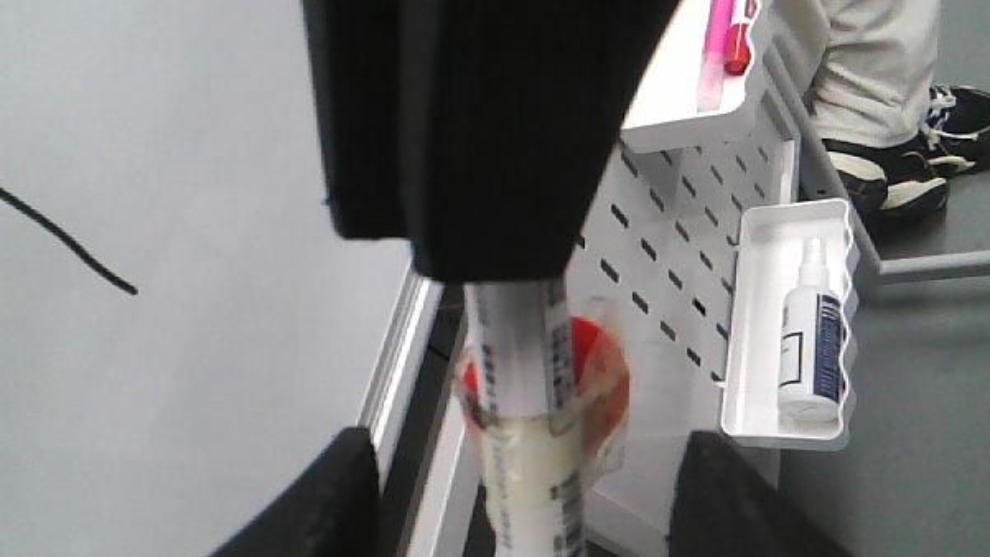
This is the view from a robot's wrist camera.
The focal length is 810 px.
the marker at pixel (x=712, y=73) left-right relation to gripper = Right
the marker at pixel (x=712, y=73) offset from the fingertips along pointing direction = 16.2 inches
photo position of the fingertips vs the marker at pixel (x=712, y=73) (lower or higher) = Lower
